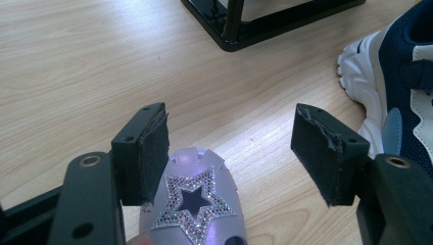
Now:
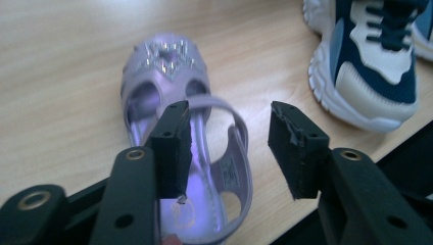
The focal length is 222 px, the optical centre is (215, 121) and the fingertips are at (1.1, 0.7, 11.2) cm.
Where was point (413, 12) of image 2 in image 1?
out of view
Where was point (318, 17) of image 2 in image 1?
[359, 87]
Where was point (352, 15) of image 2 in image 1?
[413, 108]
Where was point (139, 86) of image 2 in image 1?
out of view
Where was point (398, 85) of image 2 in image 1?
out of view
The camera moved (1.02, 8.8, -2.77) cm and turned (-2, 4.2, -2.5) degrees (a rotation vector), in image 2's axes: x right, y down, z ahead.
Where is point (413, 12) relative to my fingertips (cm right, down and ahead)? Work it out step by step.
Same point in image 1: out of view, so can't triangulate
Depth ≈ 19.1 cm
Right of the camera ≈ 17.2 cm
Down from the camera ≈ -9.5 cm
From the fingertips = (right, down, depth) − fingertips = (17.2, -9.5, 19.1) − (1.1, 0.7, 11.2) = (16.1, -10.2, 7.9) cm
Would closing now pinch that exact spot? no
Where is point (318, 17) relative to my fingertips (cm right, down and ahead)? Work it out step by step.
Same point in image 1: (359, 87)
Lens distortion: small
With the camera's turn undone = (359, 87) rotated by (2, -4.2, 2.5) degrees = (339, 86)
Parallax in y = 86 − 17 = 69 px
Pixels from centre = 86 − 121 = -35 px
Depth = (focal length × move down − pixels from centre × move ahead) / parallax = (222 × 8.8 − (-35) × (-2.77)) / 69 = (1953.6 − 96.95) / 69 = 1856.65 / 69 = 26.9 cm
Right of the camera ≈ 12.5 cm
Down from the camera ≈ -12.7 cm
From the fingertips = (right, down, depth) − fingertips = (12.5, -12.7, 26.9) − (1.1, 0.7, 11.2) = (11.4, -13.4, 15.7) cm
Would closing now pinch that exact spot? no
